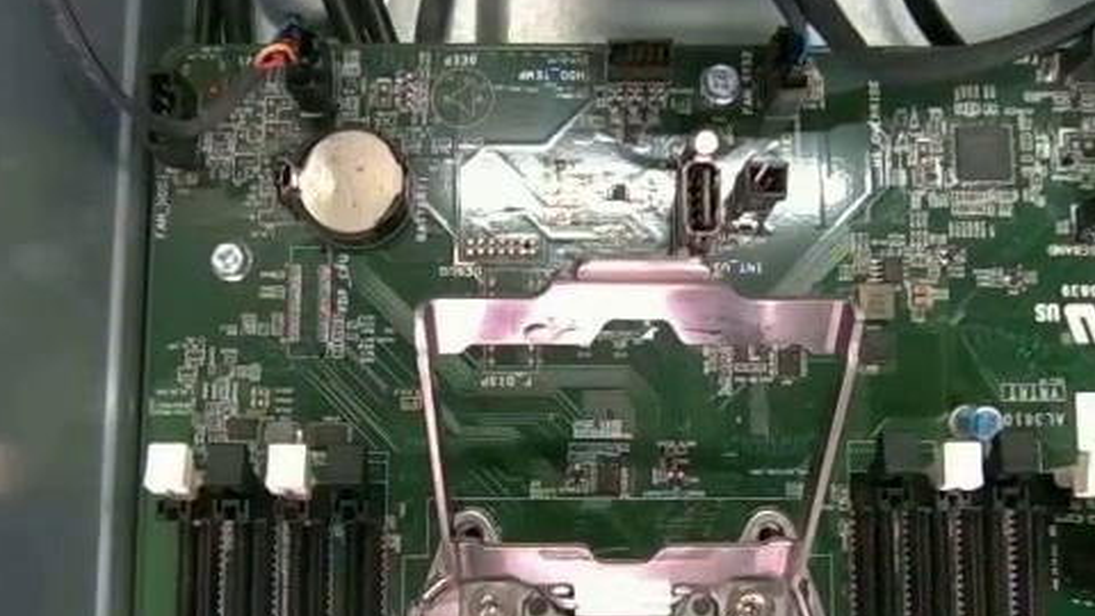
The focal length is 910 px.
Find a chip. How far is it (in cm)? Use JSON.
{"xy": [982, 144], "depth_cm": 17.6}
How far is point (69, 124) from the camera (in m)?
0.151
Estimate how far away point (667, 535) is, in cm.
16.9
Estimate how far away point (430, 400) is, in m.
0.167
